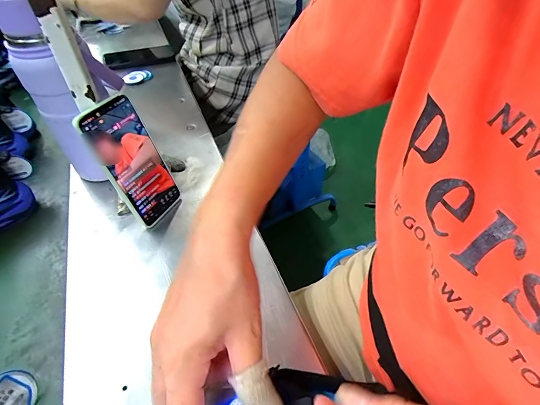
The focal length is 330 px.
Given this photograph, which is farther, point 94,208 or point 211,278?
point 94,208

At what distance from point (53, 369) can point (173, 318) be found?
25.8 centimetres

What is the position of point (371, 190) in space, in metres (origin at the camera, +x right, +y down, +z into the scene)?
(0.419, -0.049, 1.352)

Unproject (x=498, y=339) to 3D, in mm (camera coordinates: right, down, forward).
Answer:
(110, 66, 158)

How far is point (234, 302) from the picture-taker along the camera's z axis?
19.3cm

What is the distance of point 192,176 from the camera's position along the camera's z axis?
0.514 m

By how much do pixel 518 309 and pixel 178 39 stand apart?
1.055 metres

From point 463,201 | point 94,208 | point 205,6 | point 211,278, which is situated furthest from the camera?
point 205,6

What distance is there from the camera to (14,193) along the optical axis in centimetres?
46.8

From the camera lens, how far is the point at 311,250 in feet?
4.468

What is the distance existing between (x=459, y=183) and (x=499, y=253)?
0.123 ft

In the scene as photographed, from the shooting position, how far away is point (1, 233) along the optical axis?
1.531 feet

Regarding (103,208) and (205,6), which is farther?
(205,6)

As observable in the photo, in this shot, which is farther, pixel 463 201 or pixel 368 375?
pixel 368 375

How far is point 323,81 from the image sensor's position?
257mm

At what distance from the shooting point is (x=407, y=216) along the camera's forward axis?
0.636 ft

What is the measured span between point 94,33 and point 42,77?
0.684m

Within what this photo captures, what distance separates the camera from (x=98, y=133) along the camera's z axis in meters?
0.373

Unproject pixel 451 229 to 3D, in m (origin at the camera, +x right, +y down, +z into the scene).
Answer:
(0.089, 0.013, 0.160)

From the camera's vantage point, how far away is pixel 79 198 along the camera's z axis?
1.607 feet

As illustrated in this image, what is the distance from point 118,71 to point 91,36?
0.944ft

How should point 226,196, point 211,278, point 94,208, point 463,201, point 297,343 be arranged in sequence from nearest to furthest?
point 463,201 < point 211,278 < point 226,196 < point 297,343 < point 94,208

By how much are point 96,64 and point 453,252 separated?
43.9cm
